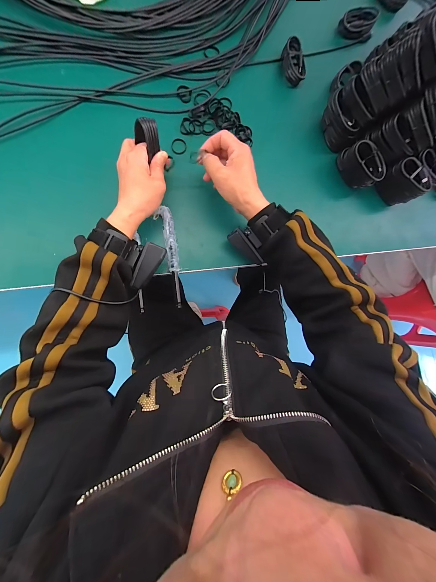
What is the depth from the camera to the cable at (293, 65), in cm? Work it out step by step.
Edges: (288, 38), (296, 87)
Physical span parallel to the image plane ≈ 9.2 cm
Span in the image = √((296 − 288)² + (87 − 38)²) = 50 px
Focal length ≈ 230 px
Depth = focal length × physical span ÷ span in the image = 230 × 9.2 ÷ 50 = 42.3 cm
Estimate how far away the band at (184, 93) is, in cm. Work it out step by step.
Edges: (184, 85), (184, 103)
Physical span parallel to the image plane ≈ 3.2 cm
Span in the image = 103 − 85 = 18 px
Depth = focal length × physical span ÷ span in the image = 230 × 3.2 ÷ 18 = 40.9 cm
